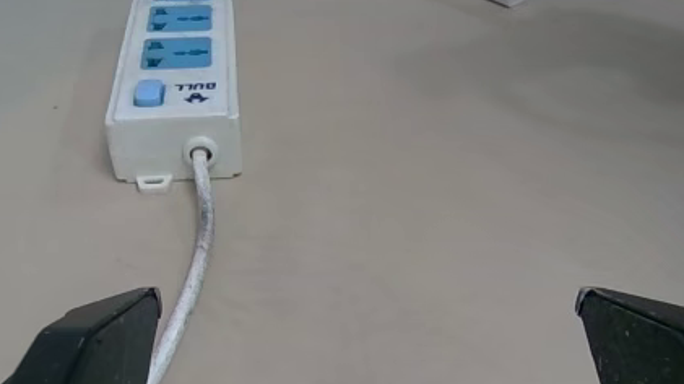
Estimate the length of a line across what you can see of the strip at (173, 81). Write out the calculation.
True size ≈ 5.2 cm
Endpoints: (114, 85), (236, 77)
Size in pixels = √((236 - 114)² + (85 - 77)²) = 122 px
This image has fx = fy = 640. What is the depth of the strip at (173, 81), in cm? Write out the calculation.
Depth = focal length · true size / size in pixels = 640 · 5.2 / 122 = 27.3 cm
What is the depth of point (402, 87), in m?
0.342
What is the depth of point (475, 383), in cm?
20.6
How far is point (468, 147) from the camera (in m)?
0.304
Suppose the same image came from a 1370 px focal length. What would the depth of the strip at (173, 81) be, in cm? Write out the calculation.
Depth = focal length · true size / size in pixels = 1370 · 5.2 / 122 = 58.4 cm
